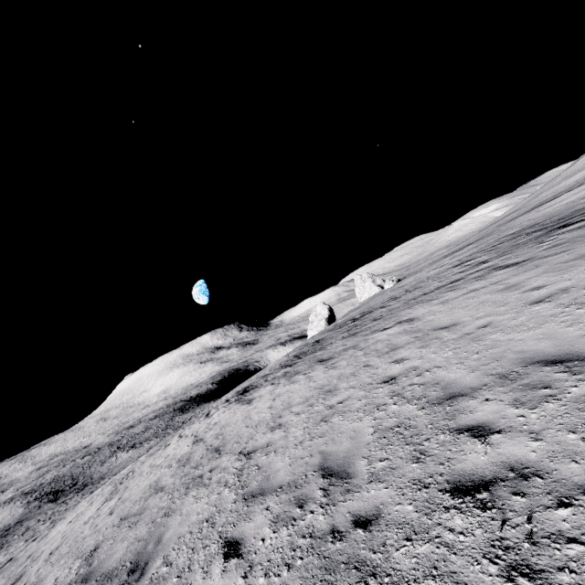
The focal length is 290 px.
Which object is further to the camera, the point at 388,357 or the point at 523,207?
the point at 523,207

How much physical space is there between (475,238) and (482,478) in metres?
41.6

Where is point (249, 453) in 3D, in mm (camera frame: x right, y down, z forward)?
(-1132, 4296, 7789)

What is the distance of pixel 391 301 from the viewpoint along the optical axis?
20.1 meters

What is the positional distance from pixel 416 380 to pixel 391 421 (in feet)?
4.77

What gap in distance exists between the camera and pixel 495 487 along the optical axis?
127 inches

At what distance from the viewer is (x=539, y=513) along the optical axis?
9.05 ft

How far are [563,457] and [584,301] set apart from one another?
4.51 metres

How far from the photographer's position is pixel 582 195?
20.3 m

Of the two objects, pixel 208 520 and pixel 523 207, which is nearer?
pixel 208 520

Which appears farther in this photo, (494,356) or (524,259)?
(524,259)

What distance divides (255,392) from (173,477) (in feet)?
20.9

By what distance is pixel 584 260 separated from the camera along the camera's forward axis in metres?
8.03

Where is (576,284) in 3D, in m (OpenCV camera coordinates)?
(6.69, -0.18, 6.90)

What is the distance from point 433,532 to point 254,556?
2.58 meters

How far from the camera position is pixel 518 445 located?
3596 millimetres

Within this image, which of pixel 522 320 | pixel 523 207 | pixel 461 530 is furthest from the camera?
pixel 523 207

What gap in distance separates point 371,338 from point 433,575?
9977 millimetres

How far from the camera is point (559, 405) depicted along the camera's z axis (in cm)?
386

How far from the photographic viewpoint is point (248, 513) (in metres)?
5.24

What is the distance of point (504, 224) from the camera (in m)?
33.0

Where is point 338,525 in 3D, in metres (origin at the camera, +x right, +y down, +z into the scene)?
(0.61, 3.10, 3.89)

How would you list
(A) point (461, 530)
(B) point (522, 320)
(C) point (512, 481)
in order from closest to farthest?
(A) point (461, 530) → (C) point (512, 481) → (B) point (522, 320)
